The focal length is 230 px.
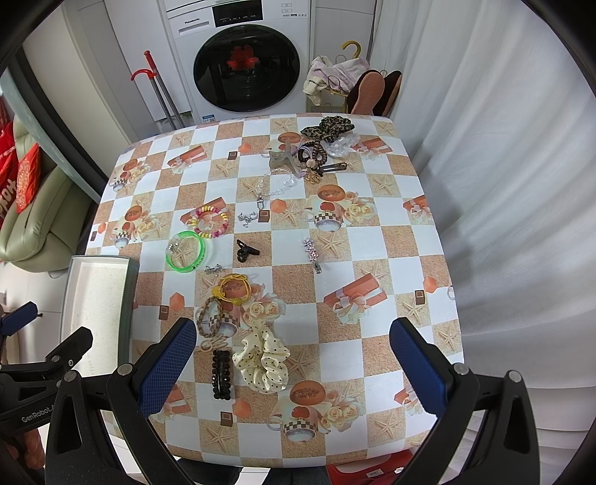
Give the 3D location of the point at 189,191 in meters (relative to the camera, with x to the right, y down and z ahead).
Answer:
(-0.215, -0.132, 0.433)

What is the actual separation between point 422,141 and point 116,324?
997 mm

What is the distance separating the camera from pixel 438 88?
448 millimetres

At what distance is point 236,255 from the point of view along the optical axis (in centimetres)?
38.1

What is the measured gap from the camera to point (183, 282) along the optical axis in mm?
364

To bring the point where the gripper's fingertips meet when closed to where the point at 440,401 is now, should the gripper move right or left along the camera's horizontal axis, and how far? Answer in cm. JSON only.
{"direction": "right", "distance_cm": 5.0}

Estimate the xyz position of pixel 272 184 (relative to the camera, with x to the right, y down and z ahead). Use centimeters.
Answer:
(-3.8, -13.7, 43.3)

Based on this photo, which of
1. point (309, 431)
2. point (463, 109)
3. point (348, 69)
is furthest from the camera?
point (348, 69)

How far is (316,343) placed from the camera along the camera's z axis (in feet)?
1.077

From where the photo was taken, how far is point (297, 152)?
0.455 meters

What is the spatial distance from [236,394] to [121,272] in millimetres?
322

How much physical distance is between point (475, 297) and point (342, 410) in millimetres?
468

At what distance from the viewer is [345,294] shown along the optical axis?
0.355 meters

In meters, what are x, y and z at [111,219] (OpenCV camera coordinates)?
(-0.430, -0.085, 0.417)

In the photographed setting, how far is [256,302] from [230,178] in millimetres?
257

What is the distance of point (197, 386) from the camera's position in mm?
301

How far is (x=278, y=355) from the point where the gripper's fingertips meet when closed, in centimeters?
18.8

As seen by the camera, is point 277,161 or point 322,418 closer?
point 322,418

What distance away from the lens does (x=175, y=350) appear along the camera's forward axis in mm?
87

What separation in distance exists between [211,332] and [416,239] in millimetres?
395

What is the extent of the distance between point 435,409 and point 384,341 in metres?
0.297

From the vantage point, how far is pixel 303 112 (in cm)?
106.3

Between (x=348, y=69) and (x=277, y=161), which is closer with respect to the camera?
(x=277, y=161)

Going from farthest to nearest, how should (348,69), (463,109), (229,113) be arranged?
1. (229,113)
2. (348,69)
3. (463,109)

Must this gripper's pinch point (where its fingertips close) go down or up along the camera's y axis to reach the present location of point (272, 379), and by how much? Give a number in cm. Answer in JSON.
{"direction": "down", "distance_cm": 13.8}

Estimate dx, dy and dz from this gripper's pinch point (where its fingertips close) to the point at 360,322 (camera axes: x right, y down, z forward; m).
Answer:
(0.106, 0.068, 0.209)
